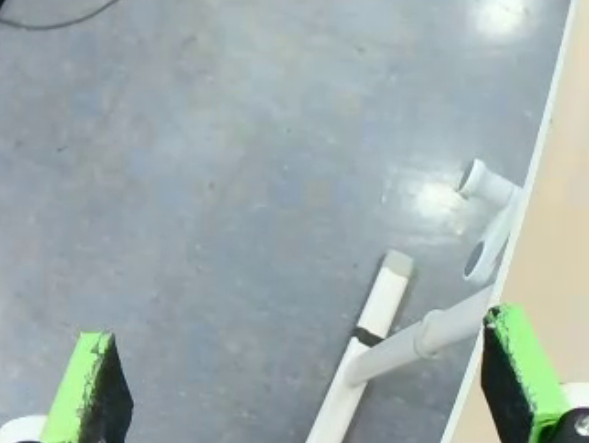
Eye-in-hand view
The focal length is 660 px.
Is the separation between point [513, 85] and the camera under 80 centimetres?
Nope
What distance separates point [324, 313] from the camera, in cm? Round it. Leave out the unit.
131
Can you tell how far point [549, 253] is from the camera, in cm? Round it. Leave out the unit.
41
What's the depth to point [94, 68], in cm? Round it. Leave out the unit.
142
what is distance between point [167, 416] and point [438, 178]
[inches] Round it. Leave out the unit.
30
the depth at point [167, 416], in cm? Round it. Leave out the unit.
120
